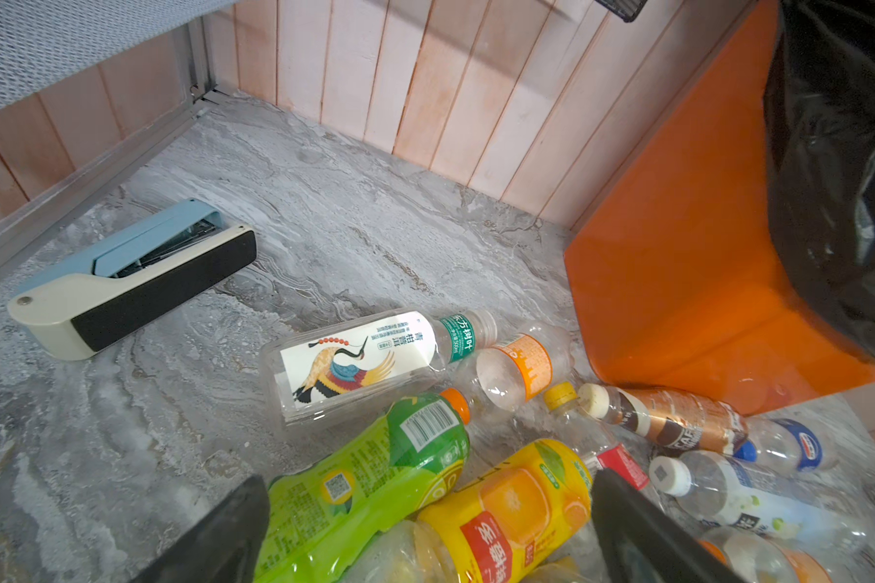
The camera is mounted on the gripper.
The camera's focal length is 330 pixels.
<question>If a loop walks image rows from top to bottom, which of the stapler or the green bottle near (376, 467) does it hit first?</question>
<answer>the stapler</answer>
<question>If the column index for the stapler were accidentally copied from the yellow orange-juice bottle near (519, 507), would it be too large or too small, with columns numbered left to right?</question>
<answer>too large</answer>
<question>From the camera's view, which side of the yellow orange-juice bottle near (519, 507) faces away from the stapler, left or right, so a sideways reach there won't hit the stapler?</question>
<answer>right</answer>
